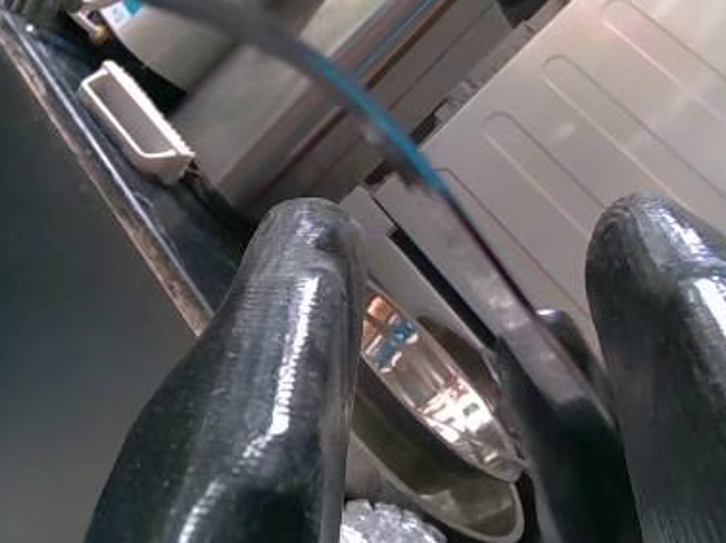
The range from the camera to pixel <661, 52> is 71.0 centimetres.
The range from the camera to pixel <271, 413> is 6.3 centimetres.
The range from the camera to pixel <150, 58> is 52.1 centimetres.
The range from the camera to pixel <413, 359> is 47.9 centimetres.
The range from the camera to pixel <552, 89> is 74.6 centimetres.
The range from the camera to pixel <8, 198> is 43.6 centimetres.
